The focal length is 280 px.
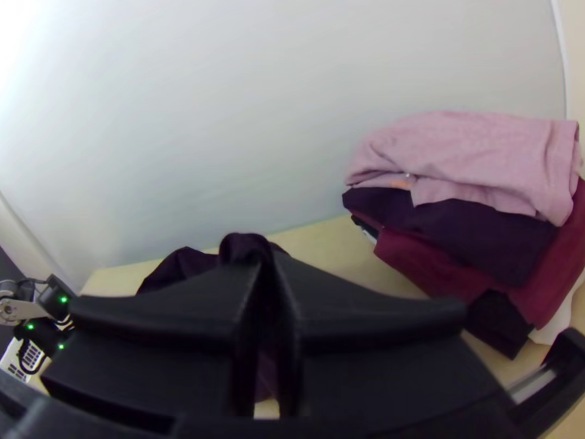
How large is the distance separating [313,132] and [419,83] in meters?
0.224

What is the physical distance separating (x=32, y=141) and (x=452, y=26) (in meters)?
1.114

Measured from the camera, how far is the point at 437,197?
258 mm

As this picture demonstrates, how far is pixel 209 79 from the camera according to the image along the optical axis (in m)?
0.448

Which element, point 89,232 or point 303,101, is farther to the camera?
point 89,232

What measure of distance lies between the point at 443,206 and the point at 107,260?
996mm

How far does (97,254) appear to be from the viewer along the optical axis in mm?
811

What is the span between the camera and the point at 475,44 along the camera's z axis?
0.358 m

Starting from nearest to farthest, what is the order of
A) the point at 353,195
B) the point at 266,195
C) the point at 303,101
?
the point at 353,195
the point at 303,101
the point at 266,195

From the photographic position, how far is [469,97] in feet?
1.389

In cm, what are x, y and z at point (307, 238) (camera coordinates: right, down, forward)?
(2.8, 3.6, 52.2)

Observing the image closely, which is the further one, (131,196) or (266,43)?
(131,196)

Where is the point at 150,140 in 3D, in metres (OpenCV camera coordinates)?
(-0.308, -0.167, 0.533)

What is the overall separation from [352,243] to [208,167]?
1.089ft

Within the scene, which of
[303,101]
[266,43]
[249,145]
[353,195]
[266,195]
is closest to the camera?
[353,195]

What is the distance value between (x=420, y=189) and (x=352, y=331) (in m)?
0.277

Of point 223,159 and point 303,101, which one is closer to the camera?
point 303,101

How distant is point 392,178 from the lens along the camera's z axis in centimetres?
32.0

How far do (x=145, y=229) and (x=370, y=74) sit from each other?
2.205ft

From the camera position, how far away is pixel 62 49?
0.386 m

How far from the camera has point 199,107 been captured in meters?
0.484

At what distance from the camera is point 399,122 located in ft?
1.173

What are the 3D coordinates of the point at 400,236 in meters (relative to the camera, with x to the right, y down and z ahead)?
(0.128, 0.023, 0.314)
